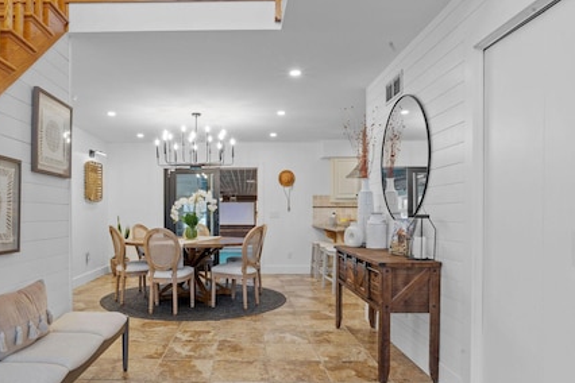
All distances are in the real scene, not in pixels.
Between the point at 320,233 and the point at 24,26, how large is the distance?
19.6 ft

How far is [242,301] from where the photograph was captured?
5.09m

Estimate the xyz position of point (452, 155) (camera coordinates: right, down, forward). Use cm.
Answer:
(100, -21, 271)

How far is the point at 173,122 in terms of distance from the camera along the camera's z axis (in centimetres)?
582

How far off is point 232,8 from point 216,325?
2820 millimetres

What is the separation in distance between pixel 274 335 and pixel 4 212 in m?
2.47

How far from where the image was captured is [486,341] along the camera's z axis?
94.2 inches

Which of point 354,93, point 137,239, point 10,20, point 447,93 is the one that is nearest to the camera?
point 10,20

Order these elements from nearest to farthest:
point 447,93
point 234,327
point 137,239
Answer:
point 447,93
point 234,327
point 137,239

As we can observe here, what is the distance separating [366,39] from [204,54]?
1.28 meters

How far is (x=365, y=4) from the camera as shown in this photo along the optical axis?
280cm

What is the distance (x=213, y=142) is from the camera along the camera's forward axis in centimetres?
709

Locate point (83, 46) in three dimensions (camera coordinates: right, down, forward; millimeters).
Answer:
(-1618, -1140, 3205)

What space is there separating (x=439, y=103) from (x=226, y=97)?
2.55 m

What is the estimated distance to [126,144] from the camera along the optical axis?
24.6 feet

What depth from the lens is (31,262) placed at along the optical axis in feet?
7.88

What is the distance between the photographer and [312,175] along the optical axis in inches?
306

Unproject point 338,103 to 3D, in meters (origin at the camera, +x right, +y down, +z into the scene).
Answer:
(0.57, -1.03, 5.12)

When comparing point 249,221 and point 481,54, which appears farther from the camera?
point 249,221

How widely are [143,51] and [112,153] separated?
459 centimetres

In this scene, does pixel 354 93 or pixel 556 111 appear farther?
pixel 354 93

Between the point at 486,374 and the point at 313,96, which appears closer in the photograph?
the point at 486,374

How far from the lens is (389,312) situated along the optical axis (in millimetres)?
2676
